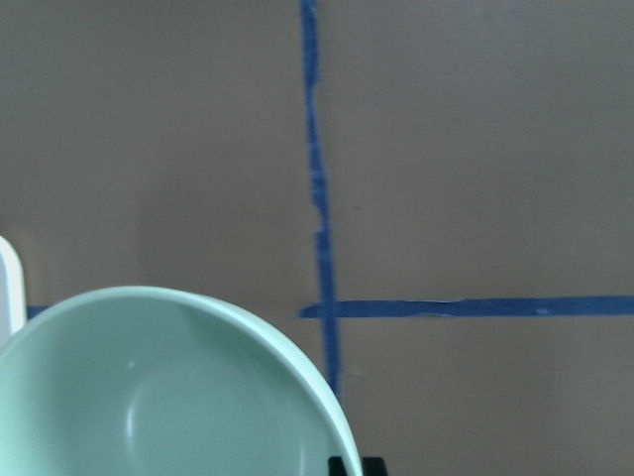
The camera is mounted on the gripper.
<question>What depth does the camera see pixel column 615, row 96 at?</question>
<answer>22.7 centimetres</answer>
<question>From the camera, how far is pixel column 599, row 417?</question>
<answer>22.9 centimetres</answer>
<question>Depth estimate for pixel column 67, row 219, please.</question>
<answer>31.6 centimetres</answer>
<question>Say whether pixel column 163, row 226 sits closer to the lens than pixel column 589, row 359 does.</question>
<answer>No</answer>
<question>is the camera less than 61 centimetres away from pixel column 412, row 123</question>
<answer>Yes</answer>
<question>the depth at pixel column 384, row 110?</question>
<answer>25.8 centimetres</answer>
